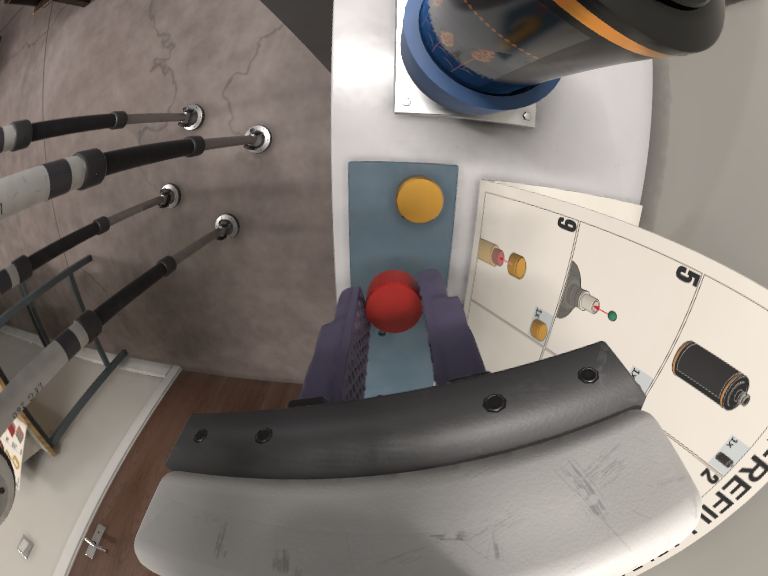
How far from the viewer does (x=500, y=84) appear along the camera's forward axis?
13.7cm

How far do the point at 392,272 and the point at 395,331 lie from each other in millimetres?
28

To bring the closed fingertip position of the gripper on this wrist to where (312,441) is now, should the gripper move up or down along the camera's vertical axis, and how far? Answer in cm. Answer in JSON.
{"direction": "down", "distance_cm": 2.8}

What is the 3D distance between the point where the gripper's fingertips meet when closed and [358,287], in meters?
0.018

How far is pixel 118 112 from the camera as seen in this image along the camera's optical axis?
1.587 feet

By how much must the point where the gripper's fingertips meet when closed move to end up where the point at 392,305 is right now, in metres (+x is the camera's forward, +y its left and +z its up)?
(-0.011, 0.001, -0.004)

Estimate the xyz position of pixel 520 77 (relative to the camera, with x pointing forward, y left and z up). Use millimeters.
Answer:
(114, -64, 99)

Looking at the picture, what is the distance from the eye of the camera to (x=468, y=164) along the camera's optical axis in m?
0.239

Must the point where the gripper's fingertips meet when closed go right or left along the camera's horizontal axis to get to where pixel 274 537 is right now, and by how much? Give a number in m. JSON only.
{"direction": "left", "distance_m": 0.023}

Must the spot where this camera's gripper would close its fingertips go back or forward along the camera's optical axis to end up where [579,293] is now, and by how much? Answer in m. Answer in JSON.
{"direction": "forward", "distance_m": 0.030}

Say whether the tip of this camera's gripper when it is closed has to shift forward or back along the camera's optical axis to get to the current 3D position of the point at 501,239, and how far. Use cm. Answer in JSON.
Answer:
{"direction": "forward", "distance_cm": 8.3}

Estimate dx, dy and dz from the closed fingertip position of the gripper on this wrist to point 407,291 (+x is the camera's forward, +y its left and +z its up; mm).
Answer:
(-15, -6, 2)

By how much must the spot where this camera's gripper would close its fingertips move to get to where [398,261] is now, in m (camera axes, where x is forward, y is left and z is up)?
(0.122, -0.008, 0.027)

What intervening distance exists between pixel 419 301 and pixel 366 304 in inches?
0.94

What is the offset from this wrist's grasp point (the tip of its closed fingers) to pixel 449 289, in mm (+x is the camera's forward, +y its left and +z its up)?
(140, -58, 3)

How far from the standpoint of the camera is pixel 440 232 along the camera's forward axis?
262 millimetres

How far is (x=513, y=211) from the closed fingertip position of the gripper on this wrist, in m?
0.130

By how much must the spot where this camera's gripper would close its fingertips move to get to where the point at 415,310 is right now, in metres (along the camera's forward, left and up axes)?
(-0.010, -0.010, -0.006)

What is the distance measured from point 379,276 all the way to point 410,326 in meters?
0.028

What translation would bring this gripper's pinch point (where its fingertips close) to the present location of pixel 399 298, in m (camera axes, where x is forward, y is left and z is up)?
(-0.013, -0.002, -0.001)
